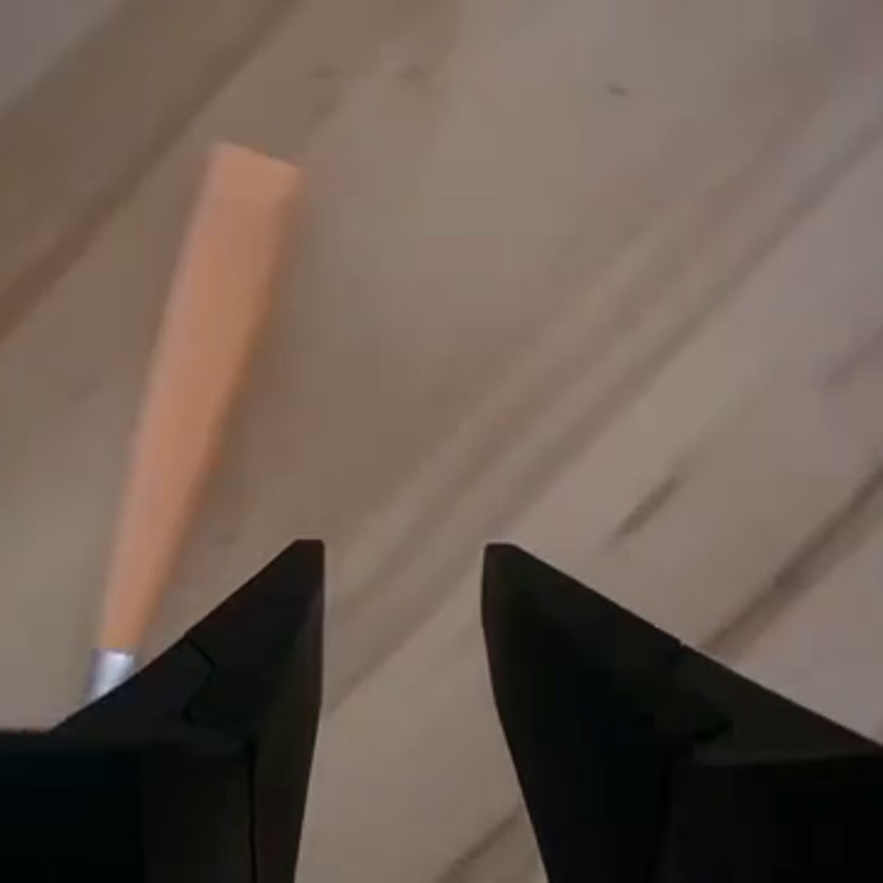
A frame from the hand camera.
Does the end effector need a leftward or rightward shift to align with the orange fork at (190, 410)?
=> left
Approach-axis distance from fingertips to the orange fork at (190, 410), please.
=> 6.5 cm
